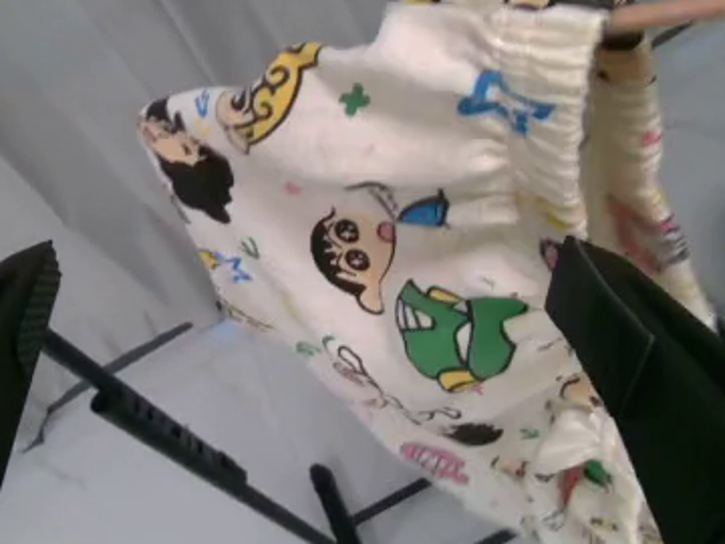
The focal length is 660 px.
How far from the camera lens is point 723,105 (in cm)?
148.5

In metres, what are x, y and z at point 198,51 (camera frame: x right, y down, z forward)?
(-0.299, -0.403, 1.166)

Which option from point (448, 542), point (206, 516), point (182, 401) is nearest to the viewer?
point (448, 542)

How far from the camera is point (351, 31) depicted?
1308 millimetres

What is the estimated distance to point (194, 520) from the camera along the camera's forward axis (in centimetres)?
131.6

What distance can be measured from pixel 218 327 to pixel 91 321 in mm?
307

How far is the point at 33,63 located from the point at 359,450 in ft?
3.079

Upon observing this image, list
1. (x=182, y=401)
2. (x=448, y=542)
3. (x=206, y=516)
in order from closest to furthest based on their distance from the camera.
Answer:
(x=448, y=542), (x=206, y=516), (x=182, y=401)

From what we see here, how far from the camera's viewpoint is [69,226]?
1269 millimetres

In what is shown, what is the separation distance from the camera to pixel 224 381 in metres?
1.485

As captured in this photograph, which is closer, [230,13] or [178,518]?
[230,13]

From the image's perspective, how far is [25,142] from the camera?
44.58 inches

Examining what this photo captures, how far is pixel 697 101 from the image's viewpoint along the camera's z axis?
1.512 metres

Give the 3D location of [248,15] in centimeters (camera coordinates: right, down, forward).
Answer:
(-21.0, -47.3, 119.0)

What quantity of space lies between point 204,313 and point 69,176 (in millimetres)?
468

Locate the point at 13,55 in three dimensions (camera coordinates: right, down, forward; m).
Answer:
(-0.592, -0.371, 1.033)

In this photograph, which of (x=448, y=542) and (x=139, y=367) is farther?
(x=139, y=367)

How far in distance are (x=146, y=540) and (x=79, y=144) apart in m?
0.834

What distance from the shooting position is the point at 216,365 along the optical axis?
1.515 m

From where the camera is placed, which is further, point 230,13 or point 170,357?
point 170,357

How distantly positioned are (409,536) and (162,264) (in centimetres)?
76.8

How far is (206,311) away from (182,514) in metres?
0.464

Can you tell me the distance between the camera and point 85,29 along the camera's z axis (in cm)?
106.4
